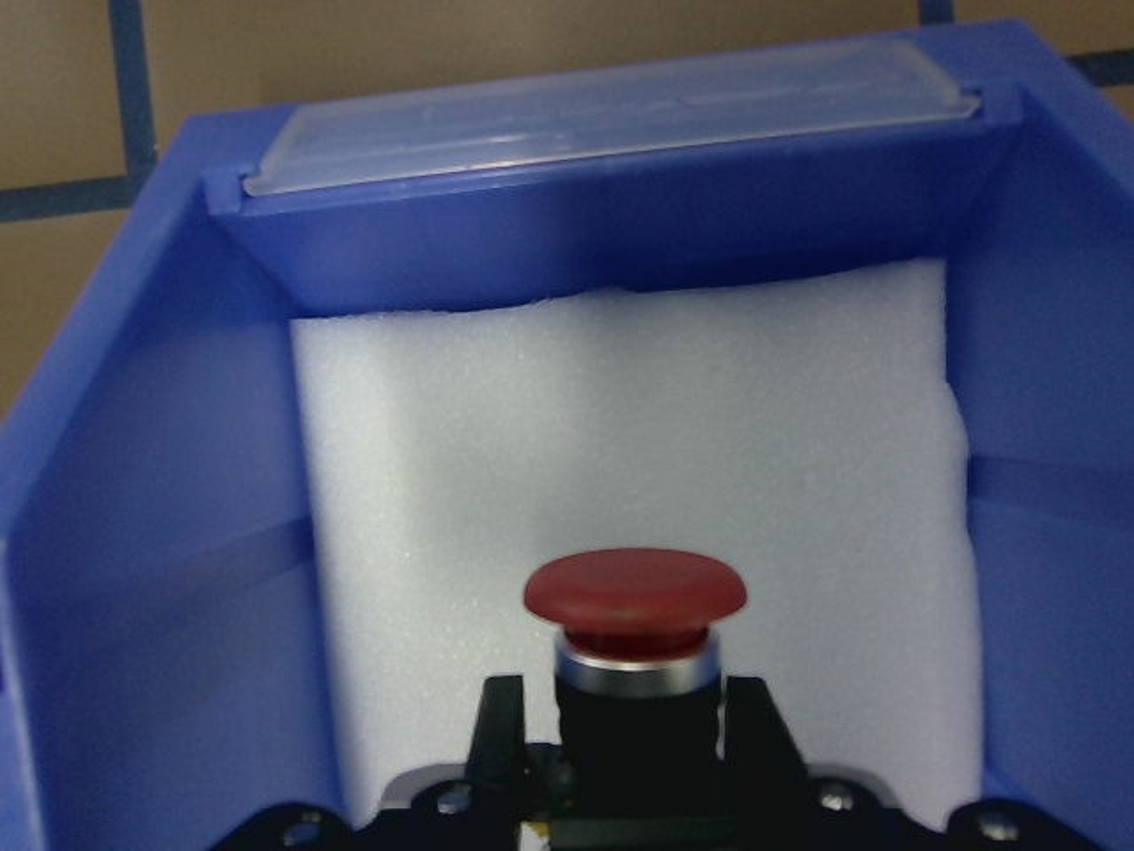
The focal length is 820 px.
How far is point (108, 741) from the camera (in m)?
0.133
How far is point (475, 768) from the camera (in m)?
0.120
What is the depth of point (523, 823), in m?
0.114
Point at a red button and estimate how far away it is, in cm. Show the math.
Position in the image: (624, 603)
Edges: (525, 603), (743, 603)
Size in pixels = 743 − 525 = 218 px
Physical size ≈ 3.9 cm
Distance from the camera = focal length × physical size ÷ size in pixels = 820 × 3.9 ÷ 218 = 14.7 cm
